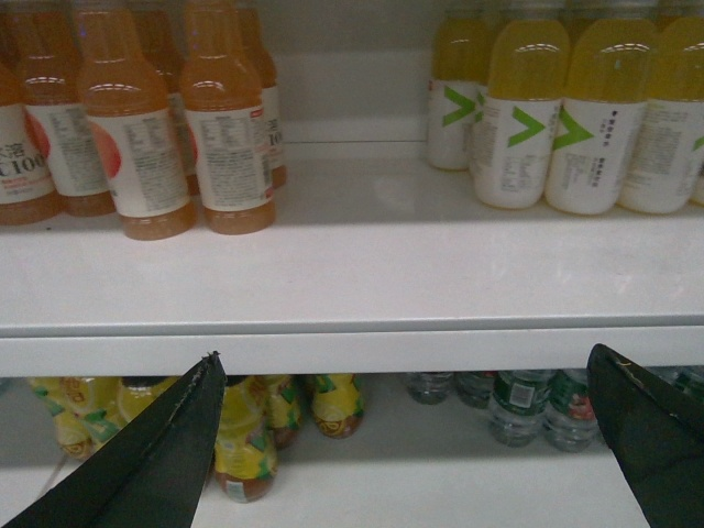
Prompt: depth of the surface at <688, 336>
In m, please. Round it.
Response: 0.28

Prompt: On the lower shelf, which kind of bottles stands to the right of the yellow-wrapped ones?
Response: Clear bottles stand to the right of the yellow-wrapped ones.

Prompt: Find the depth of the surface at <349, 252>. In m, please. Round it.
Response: 0.35

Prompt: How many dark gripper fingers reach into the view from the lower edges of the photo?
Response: There are two dark gripper fingers.

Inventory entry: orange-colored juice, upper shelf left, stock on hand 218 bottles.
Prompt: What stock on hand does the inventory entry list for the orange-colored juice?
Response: 218 bottles

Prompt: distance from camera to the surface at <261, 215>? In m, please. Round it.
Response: 0.38

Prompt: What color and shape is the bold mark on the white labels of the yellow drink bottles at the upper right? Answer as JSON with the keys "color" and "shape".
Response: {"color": "green", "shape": "chevron"}

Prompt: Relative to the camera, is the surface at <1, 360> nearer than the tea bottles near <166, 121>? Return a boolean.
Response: True

